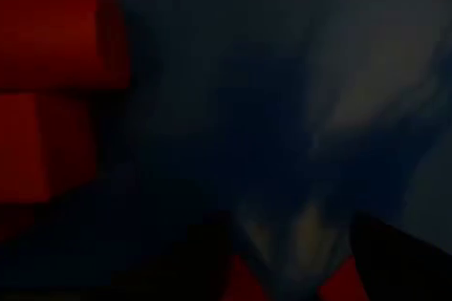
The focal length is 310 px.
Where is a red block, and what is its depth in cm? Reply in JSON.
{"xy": [27, 152], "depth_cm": 7.7}
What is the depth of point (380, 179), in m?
0.115
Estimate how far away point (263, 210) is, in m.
0.116
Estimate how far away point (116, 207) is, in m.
0.113
